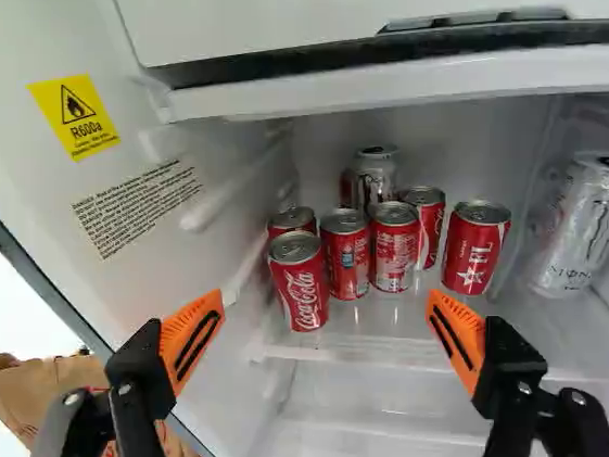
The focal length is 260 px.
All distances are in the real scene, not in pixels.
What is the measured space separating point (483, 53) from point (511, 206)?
38.5 centimetres

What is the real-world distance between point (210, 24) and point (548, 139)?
0.446 m

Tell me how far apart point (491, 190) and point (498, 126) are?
9.9cm

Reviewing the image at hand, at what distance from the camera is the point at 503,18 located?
0.107m

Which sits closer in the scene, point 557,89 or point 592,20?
point 592,20

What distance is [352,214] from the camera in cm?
29.7

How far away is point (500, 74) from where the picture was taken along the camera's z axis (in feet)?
0.398

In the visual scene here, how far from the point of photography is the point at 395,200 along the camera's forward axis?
0.329 meters

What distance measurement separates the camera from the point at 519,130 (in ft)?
1.161

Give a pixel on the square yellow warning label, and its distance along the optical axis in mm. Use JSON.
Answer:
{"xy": [75, 117], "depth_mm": 128}

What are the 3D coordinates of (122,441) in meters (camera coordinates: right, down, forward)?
(-0.061, 0.071, 0.086)

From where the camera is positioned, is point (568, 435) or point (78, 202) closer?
point (568, 435)

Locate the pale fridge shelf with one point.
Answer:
(366,354)

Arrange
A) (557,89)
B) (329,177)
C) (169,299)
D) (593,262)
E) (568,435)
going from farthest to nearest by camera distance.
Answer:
(329,177), (593,262), (169,299), (557,89), (568,435)

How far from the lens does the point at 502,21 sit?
108mm

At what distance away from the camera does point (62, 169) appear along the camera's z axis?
123 mm

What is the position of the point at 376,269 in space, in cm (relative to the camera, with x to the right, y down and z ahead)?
(8.7, 5.0, 30.8)

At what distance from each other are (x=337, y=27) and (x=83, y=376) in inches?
23.52

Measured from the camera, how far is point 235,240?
260 millimetres
